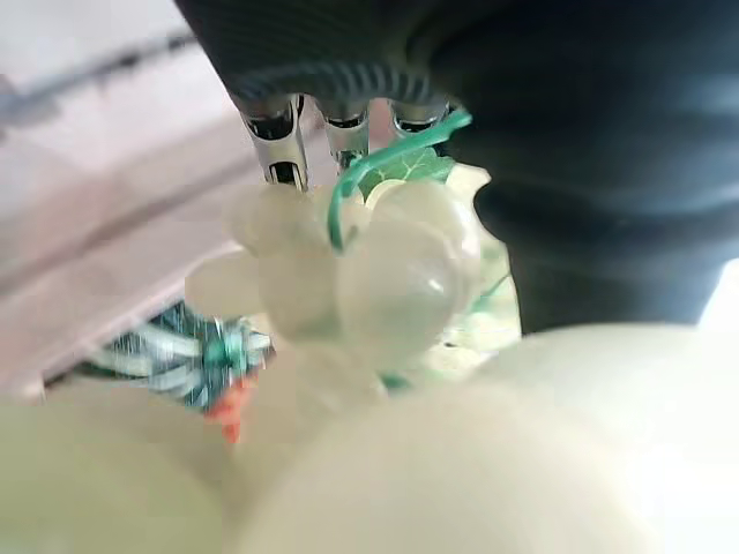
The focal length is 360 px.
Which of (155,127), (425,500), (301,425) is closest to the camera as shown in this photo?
(425,500)

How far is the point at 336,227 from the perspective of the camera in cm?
13.4

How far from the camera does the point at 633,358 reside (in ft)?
0.19

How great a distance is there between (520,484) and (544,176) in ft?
0.15

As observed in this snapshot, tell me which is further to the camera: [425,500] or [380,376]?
[380,376]

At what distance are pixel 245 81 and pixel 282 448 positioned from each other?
118 millimetres

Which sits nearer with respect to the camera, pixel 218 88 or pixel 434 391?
pixel 434 391

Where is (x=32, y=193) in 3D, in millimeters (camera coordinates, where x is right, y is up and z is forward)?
(-243, 75, 256)

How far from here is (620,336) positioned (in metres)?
0.06

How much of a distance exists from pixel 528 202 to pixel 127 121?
32.1 cm

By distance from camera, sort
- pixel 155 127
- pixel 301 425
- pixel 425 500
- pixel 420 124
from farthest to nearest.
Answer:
1. pixel 155 127
2. pixel 301 425
3. pixel 420 124
4. pixel 425 500

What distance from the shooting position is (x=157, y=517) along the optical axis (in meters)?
0.13

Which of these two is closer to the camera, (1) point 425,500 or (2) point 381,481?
(1) point 425,500

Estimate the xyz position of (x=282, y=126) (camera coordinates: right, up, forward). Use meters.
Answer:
(-0.032, 0.058, 0.123)

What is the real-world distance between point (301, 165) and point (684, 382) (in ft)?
0.46

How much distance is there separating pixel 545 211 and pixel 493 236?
0.01 meters

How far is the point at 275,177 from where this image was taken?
0.15 m

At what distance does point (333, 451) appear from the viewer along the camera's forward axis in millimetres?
134

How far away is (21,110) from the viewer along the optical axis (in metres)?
0.22

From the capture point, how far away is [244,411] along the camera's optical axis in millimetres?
153

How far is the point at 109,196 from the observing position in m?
0.26

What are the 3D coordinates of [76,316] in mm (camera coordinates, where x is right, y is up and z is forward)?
(-177, -11, 215)

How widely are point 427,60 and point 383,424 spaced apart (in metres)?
0.12
